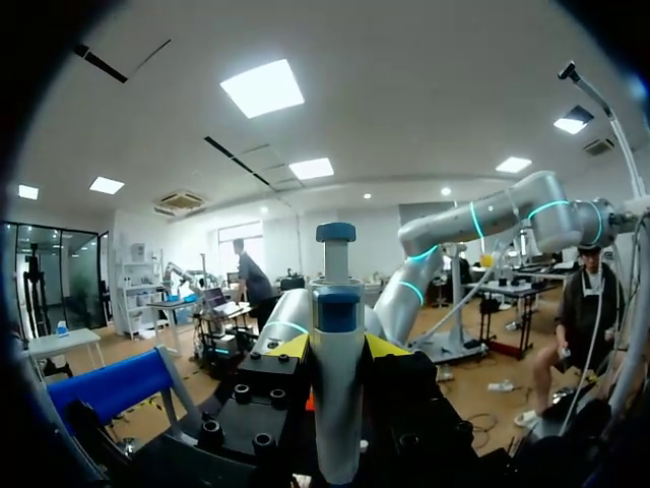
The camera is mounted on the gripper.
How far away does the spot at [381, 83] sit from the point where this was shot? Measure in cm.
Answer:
144.8cm.
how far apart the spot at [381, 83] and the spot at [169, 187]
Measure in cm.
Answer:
341.9cm.
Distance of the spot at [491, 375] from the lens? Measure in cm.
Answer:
134.9cm.
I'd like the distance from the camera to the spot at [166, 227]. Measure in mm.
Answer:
4067mm.
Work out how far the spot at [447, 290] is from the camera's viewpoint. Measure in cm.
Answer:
437.2cm.
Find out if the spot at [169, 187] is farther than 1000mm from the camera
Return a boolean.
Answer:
True
